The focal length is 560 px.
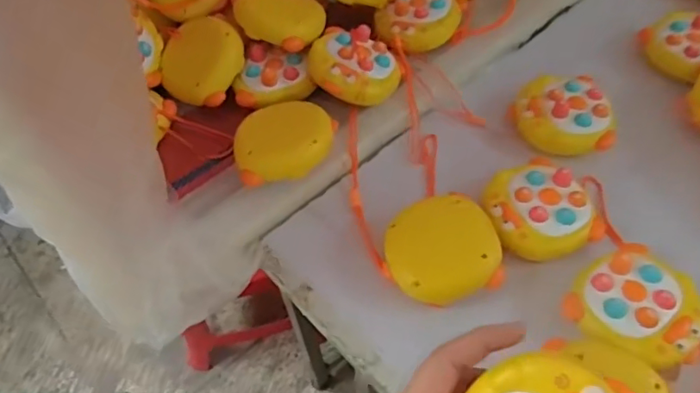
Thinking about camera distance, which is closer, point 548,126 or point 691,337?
point 691,337

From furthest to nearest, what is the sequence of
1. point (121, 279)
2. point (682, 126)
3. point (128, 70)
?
point (682, 126) > point (121, 279) > point (128, 70)

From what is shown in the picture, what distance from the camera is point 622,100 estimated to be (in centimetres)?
55.4

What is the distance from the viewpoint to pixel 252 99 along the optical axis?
20.48 inches

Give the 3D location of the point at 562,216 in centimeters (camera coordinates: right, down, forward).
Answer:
(16.8, 1.6, 44.2)

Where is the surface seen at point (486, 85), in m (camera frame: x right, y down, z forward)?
(0.138, -0.112, 0.565)

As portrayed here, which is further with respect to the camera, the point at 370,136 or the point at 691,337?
the point at 370,136

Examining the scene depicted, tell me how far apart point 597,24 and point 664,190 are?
0.201 m

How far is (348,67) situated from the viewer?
1.627ft

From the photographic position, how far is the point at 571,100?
507 mm

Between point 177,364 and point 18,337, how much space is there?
0.387m

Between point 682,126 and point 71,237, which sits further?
point 682,126

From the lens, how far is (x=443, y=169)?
20.30 inches

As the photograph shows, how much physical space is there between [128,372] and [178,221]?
875mm

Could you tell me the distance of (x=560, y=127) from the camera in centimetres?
50.0

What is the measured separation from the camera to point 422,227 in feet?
1.421

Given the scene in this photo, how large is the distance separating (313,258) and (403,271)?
81 millimetres

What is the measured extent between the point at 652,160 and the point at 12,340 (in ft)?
4.274

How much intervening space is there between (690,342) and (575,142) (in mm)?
191

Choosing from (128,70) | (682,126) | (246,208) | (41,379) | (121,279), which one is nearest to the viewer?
(128,70)

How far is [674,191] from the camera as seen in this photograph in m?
0.498

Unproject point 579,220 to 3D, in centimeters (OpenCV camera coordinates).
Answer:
(18.1, 1.9, 44.2)

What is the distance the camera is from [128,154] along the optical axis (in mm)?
339
